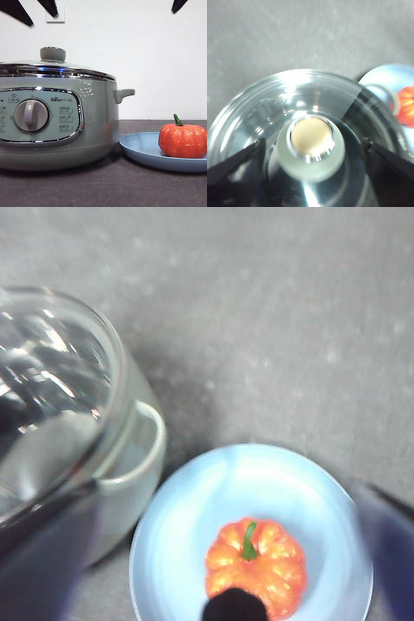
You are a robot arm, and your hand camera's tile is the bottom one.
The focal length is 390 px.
From this vantage point, how far off is the plate at pixel [197, 509]?
(1) 369 millimeters
(2) 246 millimeters
(1) 369 millimeters
Give the depth of the pumpkin at pixel [256, 564] relative to the camera.
(1) 470 millimeters
(2) 286 millimeters
(2) 286 millimeters
How far do the fingertips need to slide left or right to match up with the plate at pixel [197, 509]?
(1) left by 29 millimeters
(2) right by 29 millimeters
(1) left by 29 millimeters
Say the move that gets the fingers lined up with the pumpkin at pixel [256, 564].
(1) right by 20 millimeters, then down by 135 millimeters
(2) right by 20 millimeters, then up by 135 millimeters
(3) left by 20 millimeters, then up by 135 millimeters
(4) left by 20 millimeters, then down by 135 millimeters
(1) right by 20 millimeters, then down by 135 millimeters
